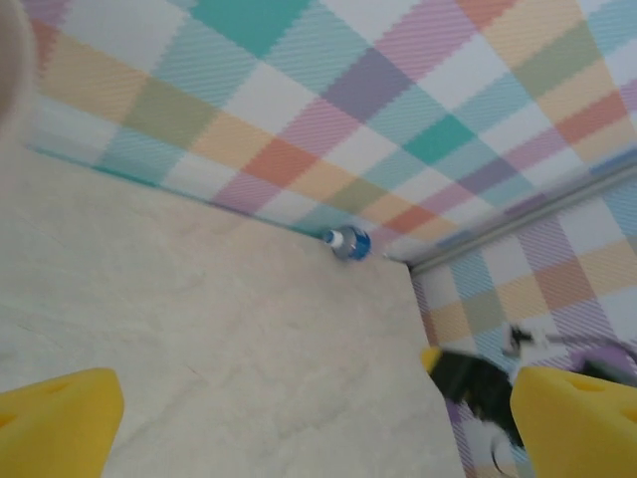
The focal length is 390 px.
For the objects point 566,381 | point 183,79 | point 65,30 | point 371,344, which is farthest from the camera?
point 371,344

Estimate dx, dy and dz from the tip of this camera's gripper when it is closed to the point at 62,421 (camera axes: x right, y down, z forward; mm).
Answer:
(-48, -1, -20)

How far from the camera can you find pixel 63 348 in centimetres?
40.2

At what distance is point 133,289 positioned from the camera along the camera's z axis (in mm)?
481

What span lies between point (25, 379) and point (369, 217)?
0.594 meters

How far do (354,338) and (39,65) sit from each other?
608mm

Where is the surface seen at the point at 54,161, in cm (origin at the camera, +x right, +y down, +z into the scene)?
(-32.2, -9.8, 48.1)

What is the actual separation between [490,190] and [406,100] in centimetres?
34.8

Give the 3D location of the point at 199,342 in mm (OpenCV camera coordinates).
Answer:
(-148, 133, 511)

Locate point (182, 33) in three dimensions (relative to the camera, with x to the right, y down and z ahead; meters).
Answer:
(-0.130, -0.207, 0.388)

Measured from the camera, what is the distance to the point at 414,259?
3.331 ft

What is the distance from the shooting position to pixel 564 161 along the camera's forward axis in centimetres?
71.5

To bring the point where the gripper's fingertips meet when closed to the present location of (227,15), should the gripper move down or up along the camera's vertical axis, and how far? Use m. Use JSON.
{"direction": "up", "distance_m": 0.255}

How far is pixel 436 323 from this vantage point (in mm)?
979

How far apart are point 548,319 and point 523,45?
1.873 feet

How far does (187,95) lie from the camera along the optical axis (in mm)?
455

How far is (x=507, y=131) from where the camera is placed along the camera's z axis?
1.997 feet

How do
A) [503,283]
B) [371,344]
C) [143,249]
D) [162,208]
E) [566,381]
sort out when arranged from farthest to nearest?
[503,283] → [371,344] → [162,208] → [143,249] → [566,381]

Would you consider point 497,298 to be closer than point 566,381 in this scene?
No

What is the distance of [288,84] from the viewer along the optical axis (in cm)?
46.4

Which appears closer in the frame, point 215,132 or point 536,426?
point 536,426

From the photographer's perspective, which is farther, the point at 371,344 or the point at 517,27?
the point at 371,344

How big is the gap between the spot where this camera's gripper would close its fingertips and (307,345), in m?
0.565

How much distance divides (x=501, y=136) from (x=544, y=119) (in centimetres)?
6.5

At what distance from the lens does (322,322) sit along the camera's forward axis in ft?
2.262

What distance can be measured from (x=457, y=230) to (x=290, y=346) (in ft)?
1.668

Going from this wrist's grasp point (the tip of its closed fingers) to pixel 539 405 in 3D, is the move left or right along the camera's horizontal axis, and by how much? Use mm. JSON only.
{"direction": "right", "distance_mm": 48}
